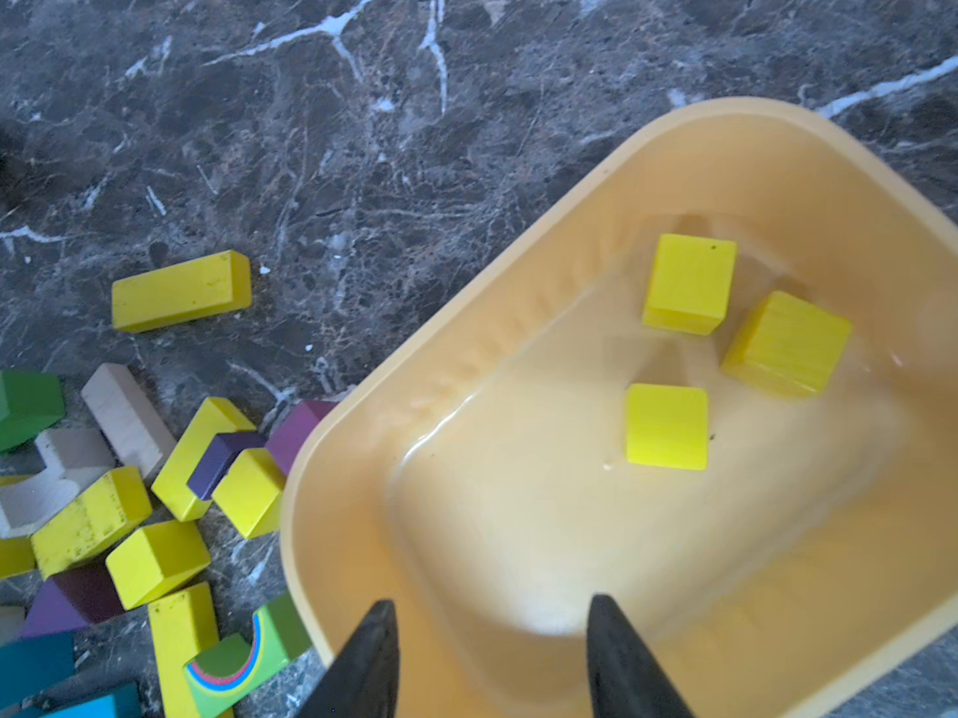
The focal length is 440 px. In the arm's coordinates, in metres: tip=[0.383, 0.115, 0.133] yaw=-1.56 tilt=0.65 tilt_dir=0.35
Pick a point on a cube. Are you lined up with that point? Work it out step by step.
Cube: pixel (691, 278)
Spot straight below the gripper: (553, 524)
Offset right in the picture ≈ 0.060 m
Offset up in the picture ≈ 0.098 m
Picture right, in the arm's axes = (cos(yaw), sin(yaw)) = (cos(-1.56), sin(-1.56)) = (0.011, -1.000)
Picture up, in the arm's axes = (-sin(yaw), cos(yaw)) = (1.000, 0.011)
Move = offset right × picture right + offset up × picture up = 0.060 × (0.011, -1.000) + 0.098 × (1.000, 0.011) = (0.099, -0.059) m
Goal = tip + move = (0.383, 0.115) + (0.099, -0.059) = (0.482, 0.056) m
Distance to move = √(0.099² + (-0.059)²) = 0.115 m
Lined up (within 0.02 m)? 0.115 ≥ 0.02, so no
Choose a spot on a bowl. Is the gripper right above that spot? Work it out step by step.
Bowl: pixel (878, 500)
Spot straight below the gripper: (553, 524)
Offset right in the picture ≈ 0.126 m
Offset up in the picture ≈ 0.017 m
Picture right, in the arm's axes = (cos(yaw), sin(yaw)) = (cos(-1.56), sin(-1.56)) = (0.011, -1.000)
Picture up, in the arm's axes = (-sin(yaw), cos(yaw)) = (1.000, 0.011)
Move = offset right × picture right + offset up × picture up = 0.126 × (0.011, -1.000) + 0.017 × (1.000, 0.011) = (0.018, -0.126) m
Goal = tip + move = (0.383, 0.115) + (0.018, -0.126) = (0.401, -0.011) m
Distance to move = √(0.018² + (-0.126)²) = 0.127 m
Lined up (within 0.02 m)? 0.127 ≥ 0.02, so no
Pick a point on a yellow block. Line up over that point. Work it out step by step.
Yellow block: pixel (787, 349)
Spot straight below the gripper: (553, 524)
Offset right in the picture ≈ 0.093 m
Offset up in the picture ≈ 0.070 m
Picture right, in the arm's axes = (cos(yaw), sin(yaw)) = (cos(-1.56), sin(-1.56)) = (0.011, -1.000)
Picture up, in the arm's axes = (-sin(yaw), cos(yaw)) = (1.000, 0.011)
Move = offset right × picture right + offset up × picture up = 0.093 × (0.011, -1.000) + 0.070 × (1.000, 0.011) = (0.071, -0.092) m
Goal = tip + move = (0.383, 0.115) + (0.071, -0.092) = (0.454, 0.023) m
Distance to move = √(0.071² + (-0.092)²) = 0.116 m
Lined up already (within 0.02 m)? 0.116 ≥ 0.02, so no
